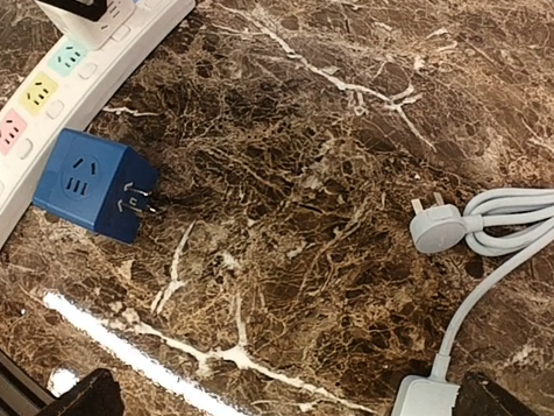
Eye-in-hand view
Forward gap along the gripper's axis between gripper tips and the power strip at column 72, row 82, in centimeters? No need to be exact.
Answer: Looks like 24 centimeters.
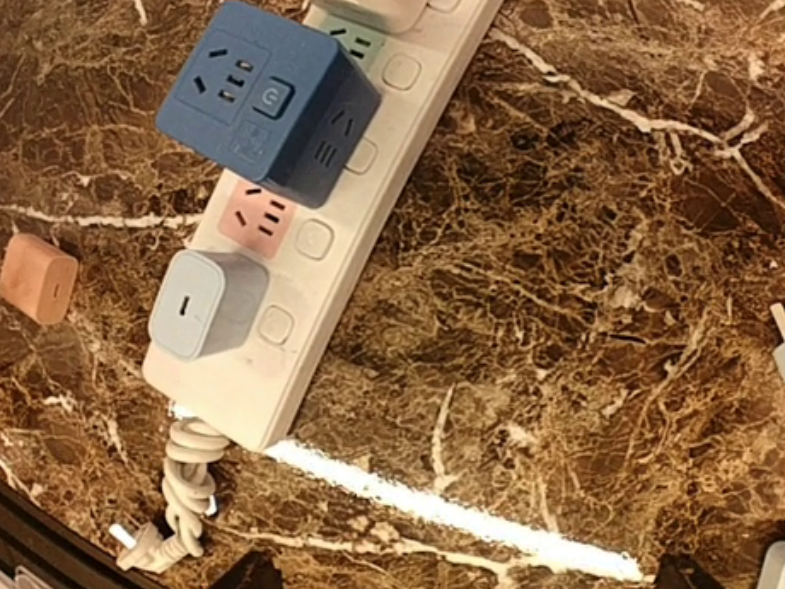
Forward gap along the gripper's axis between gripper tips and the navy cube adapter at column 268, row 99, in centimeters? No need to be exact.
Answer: Looks like 14 centimeters.
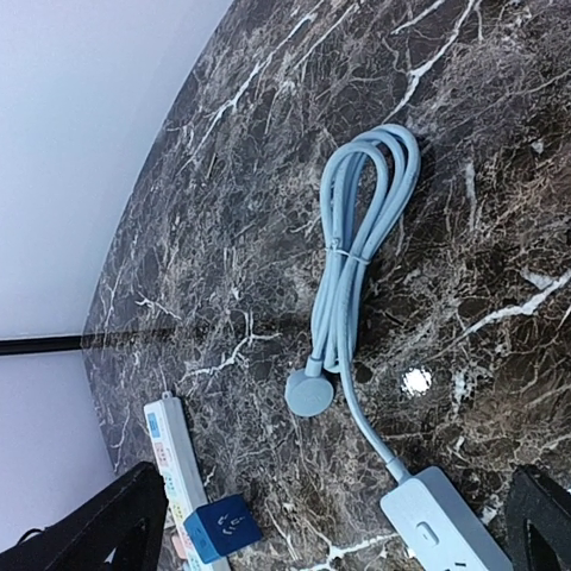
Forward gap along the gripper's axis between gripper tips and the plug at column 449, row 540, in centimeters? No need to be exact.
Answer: Looks like 6 centimeters.
